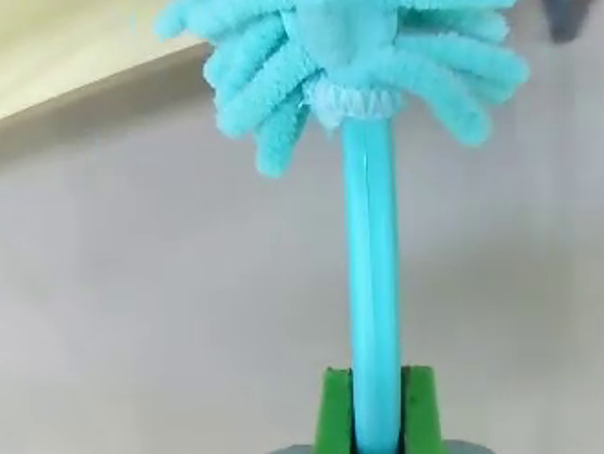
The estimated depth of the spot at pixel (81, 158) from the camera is 15.9 in.
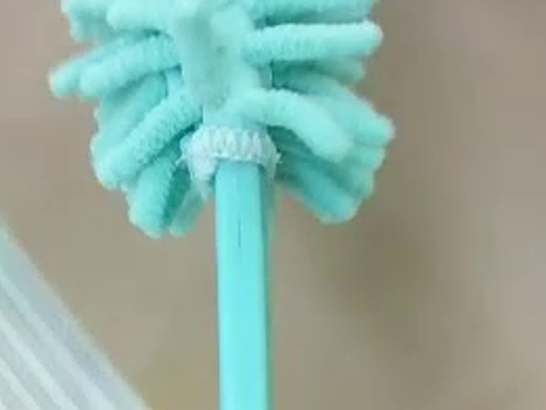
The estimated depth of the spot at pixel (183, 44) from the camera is 5.2 in.
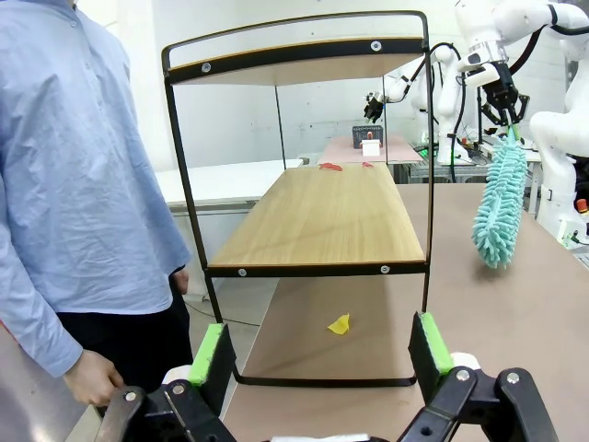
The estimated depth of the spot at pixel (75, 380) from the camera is 14.3 in.
